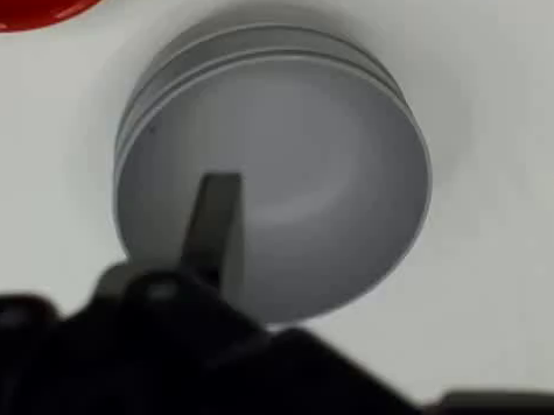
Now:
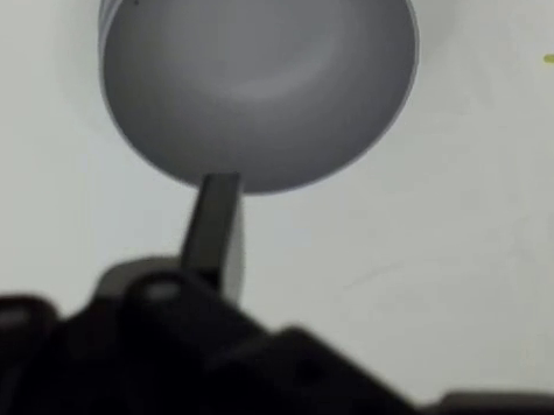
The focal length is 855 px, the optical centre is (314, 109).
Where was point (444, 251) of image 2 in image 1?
[454, 370]
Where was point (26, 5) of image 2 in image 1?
[43, 123]
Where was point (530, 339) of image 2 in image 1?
out of view
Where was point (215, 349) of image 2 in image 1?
on the gripper
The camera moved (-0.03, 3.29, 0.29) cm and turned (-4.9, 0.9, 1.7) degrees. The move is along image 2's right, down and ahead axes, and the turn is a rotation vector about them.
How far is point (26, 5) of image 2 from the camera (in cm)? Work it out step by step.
Match in image 1: (43, 123)
Lens distortion: small
Corrected for the turn = (43, 123) rotated by (4.9, -0.9, -1.7) degrees = (27, 58)
Disparity in y = 58 - 5 = 53 px
Pixels from centre = 58 - 109 = -51 px
Depth = (focal length * move down - pixels from centre * move ahead) / disparity = (855 * 3.29 - (-51) * 0.29) / 53 = (2812.95 - (-14.79)) / 53 = 2827.74 / 53 = 53.4 cm
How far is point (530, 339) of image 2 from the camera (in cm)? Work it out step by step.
Match in image 1: out of view, so can't triangulate
Estimated depth ~ 83.9 cm
